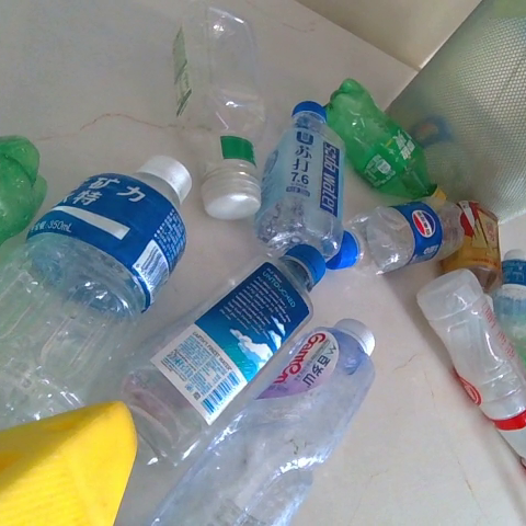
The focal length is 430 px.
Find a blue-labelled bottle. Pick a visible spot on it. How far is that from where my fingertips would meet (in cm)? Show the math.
Where the fingertips would meet: at (333, 422), depth ≈ 9.4 cm
Blue-labelled bottle: at (95, 262), depth ≈ 18.6 cm
Forward = object depth − fingertip depth = 18.6 − 9.4 = 9.2 cm
Right of the fingertips ≈ -10.2 cm
Down from the fingertips ≈ -3.5 cm
Straight-line distance = √(forward² + right² + down²) = √(9.2² + (-10.2)² + (-3.5)²) = 14.2 cm
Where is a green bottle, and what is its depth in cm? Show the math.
Pixel: (385, 153)
Edges: (355, 168), (399, 125)
Apparent size = √((399 − 355)² + (168 − 125)²) = 62 px
Physical size ≈ 5.9 cm
Distance from the camera = focal length × physical size ÷ apparent size = 430 × 5.9 ÷ 62 = 40.9 cm
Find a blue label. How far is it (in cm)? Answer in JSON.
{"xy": [114, 213], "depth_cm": 19.8}
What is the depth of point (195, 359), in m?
0.200
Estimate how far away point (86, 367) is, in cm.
17.3
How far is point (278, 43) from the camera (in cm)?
47.9
